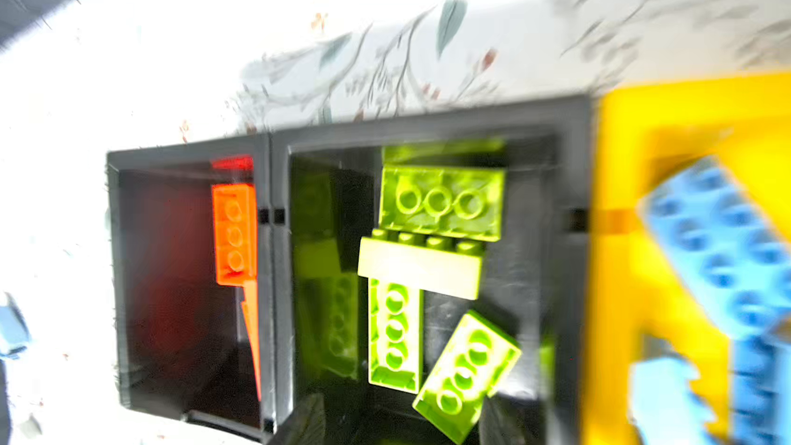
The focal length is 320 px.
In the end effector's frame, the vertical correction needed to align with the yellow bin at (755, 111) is 7.8 cm up.
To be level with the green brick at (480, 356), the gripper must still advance 6.3 cm.
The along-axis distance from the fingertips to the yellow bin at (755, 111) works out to 2.1 cm.
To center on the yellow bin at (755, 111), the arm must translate right.
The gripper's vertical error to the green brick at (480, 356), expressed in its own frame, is 4.3 cm down.
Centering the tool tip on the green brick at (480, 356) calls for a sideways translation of 3.9 cm to the right.
